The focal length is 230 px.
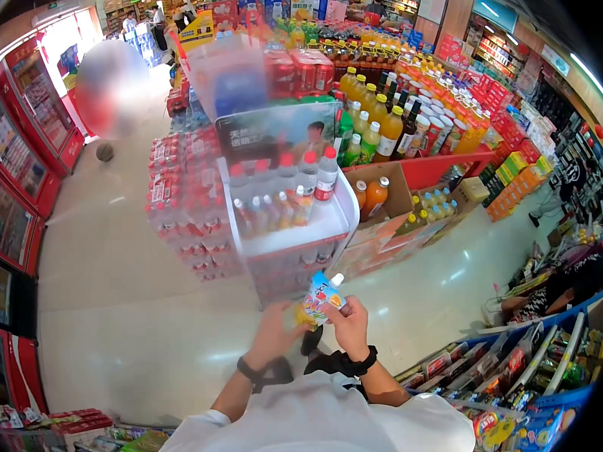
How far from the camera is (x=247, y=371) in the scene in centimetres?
39.2

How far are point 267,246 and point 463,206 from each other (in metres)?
1.29

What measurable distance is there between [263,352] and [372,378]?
0.22 metres

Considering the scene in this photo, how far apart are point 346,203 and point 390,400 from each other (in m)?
0.55

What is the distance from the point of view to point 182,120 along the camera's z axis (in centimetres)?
137.7

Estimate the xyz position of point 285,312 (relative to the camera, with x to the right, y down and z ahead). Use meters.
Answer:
(-0.030, 0.178, 0.451)

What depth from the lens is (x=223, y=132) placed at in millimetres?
492

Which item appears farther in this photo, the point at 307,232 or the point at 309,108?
the point at 307,232

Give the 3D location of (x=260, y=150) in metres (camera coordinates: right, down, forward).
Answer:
(-0.100, -0.191, 0.560)

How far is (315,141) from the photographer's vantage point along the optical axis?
606 mm

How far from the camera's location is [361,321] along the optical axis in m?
0.40

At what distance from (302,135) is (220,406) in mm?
664

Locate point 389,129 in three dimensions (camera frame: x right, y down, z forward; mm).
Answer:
(322, -346, 743)

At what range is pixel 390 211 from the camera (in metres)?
0.99

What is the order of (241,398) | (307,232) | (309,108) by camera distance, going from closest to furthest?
(241,398)
(309,108)
(307,232)

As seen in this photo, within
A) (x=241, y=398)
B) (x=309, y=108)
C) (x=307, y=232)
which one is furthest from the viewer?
(x=307, y=232)

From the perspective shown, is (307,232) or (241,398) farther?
(307,232)

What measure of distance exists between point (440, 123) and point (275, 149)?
0.75m

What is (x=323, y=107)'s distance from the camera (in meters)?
0.52

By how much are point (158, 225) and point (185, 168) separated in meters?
0.27

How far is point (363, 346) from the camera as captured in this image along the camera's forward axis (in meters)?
0.39

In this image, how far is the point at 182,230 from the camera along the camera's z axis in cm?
89.7
